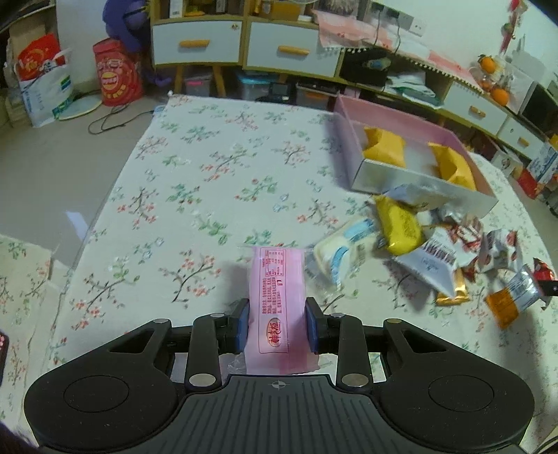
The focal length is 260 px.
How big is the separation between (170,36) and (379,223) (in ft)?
3.386

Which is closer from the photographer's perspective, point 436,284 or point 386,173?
point 436,284

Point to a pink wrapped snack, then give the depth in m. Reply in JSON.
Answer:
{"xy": [277, 300], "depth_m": 0.142}

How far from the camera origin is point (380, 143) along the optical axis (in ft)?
1.006

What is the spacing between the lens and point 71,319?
169mm

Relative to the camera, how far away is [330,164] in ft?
1.096

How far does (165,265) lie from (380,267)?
0.679 ft

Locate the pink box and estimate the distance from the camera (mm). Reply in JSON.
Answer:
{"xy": [384, 115], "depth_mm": 400}

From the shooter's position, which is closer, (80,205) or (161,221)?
(161,221)

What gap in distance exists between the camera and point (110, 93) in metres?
0.898

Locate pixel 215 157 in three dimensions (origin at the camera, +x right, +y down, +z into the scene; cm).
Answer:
(-8.2, -10.6, 31.2)

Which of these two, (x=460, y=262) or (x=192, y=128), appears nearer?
(x=460, y=262)

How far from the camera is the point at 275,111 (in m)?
0.399

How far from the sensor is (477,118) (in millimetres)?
949

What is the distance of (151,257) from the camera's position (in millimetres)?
220

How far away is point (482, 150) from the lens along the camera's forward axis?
119.1 cm

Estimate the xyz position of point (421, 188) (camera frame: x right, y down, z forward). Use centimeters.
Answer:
(14.8, -5.5, 23.9)

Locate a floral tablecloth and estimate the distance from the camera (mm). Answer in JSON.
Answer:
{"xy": [195, 181], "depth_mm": 282}

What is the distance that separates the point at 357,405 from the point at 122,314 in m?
0.202

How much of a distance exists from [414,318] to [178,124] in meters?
0.403
